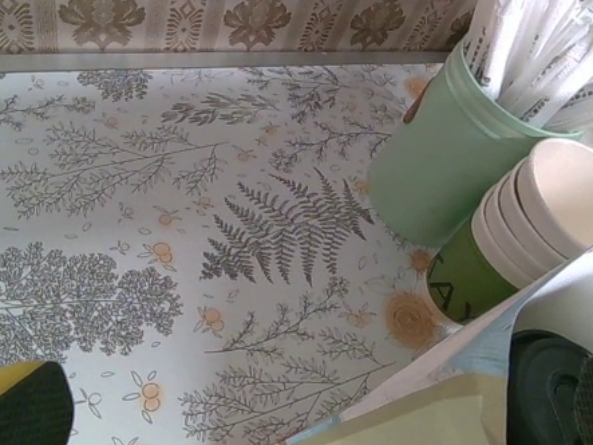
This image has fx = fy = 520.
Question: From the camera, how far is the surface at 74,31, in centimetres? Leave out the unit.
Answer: 44.2

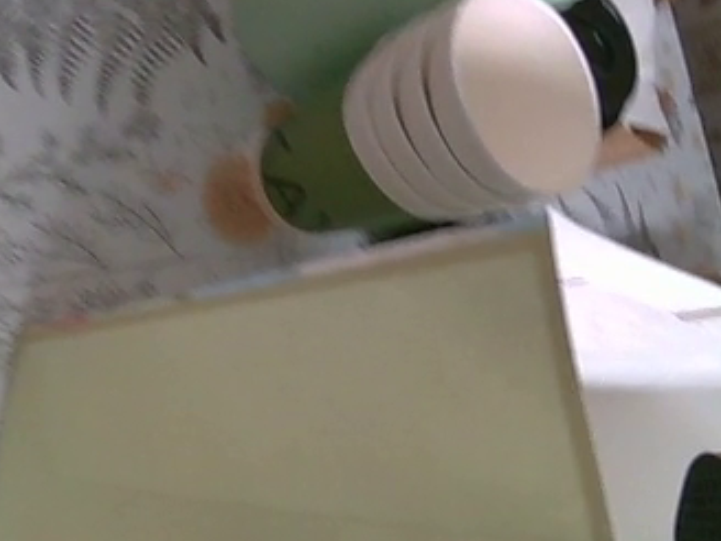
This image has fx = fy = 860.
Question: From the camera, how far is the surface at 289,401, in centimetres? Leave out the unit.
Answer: 20.3

